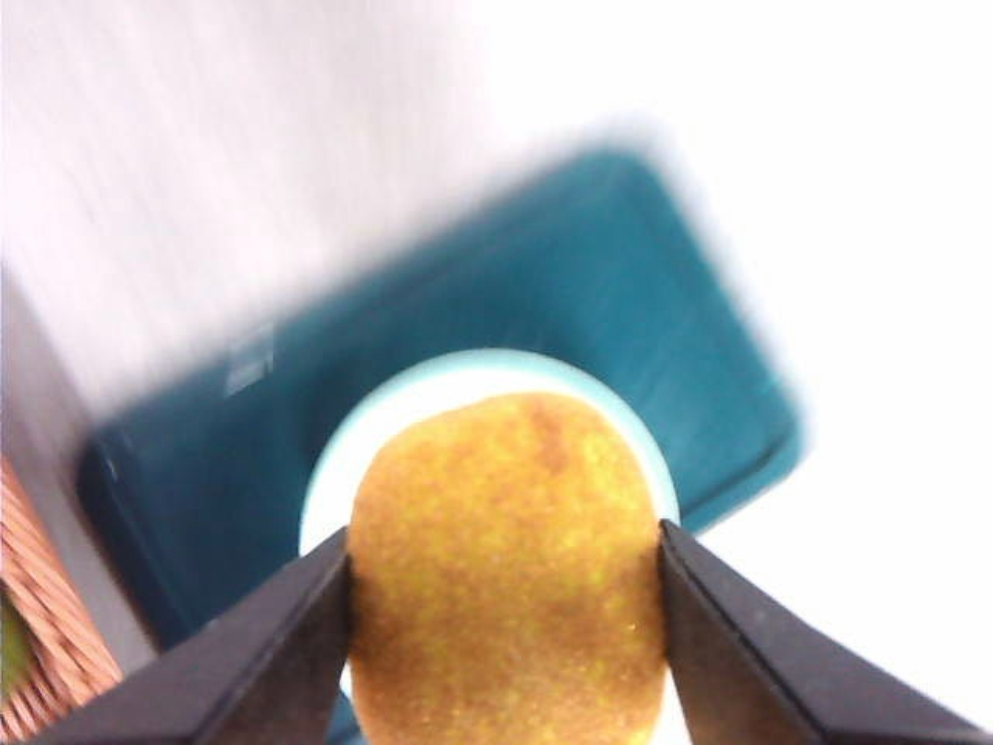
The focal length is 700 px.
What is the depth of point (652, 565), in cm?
11.2
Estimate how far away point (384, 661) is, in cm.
10.5
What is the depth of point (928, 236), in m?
0.318
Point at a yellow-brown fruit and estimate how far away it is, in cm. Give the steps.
Pixel: (506, 575)
Edges: (351, 571), (655, 567)
Span in the image = sqrt((655 - 351)**2 + (571 - 567)**2) = 304 px
Actual span ~ 4.8 cm
Depth = focal length * actual span / span in the image = 700 * 4.8 / 304 = 11.1 cm
